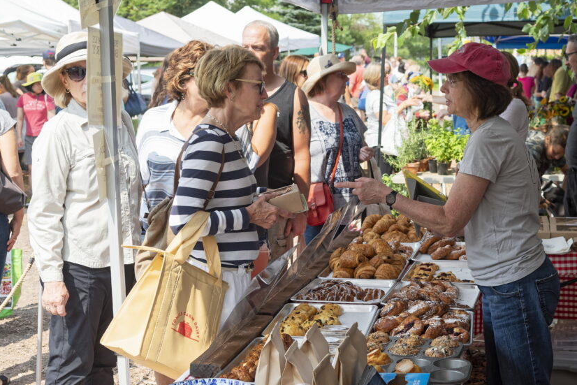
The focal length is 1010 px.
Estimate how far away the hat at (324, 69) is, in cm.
530.0
